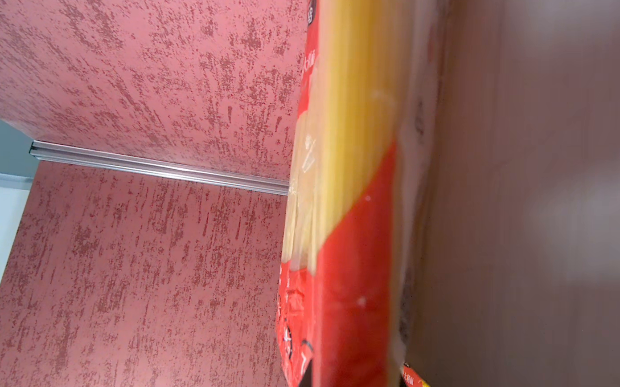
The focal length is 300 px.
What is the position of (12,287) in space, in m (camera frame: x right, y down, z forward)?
(-0.674, 0.206, 0.777)

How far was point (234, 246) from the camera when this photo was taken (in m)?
0.892

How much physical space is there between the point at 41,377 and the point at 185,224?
0.425 m

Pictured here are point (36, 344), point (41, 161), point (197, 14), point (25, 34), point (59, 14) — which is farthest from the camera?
point (41, 161)

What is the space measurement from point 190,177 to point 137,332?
39.4cm

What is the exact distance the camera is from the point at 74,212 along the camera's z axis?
83.8 centimetres

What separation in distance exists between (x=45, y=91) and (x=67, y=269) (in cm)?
42.7

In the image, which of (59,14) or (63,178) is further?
(63,178)

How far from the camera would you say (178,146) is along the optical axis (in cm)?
76.4

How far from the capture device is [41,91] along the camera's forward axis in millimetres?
580

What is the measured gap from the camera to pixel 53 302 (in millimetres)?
783

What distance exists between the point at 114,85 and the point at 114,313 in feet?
1.769

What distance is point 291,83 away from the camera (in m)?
0.475

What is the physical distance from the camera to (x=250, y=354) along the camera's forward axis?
0.831m

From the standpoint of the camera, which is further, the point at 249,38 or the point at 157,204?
the point at 157,204

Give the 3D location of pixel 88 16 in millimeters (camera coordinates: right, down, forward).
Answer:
(-257, -196, 400)

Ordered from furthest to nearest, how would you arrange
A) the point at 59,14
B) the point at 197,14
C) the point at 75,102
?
the point at 75,102 → the point at 59,14 → the point at 197,14

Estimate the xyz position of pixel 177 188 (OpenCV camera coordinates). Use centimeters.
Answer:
(-36.3, -1.1, 90.1)

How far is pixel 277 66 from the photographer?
17.38 inches

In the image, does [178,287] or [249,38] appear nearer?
[249,38]

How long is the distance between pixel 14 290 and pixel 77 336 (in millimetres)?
169

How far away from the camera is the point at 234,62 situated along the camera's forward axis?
0.445 metres

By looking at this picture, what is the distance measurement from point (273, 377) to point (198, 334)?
0.229m
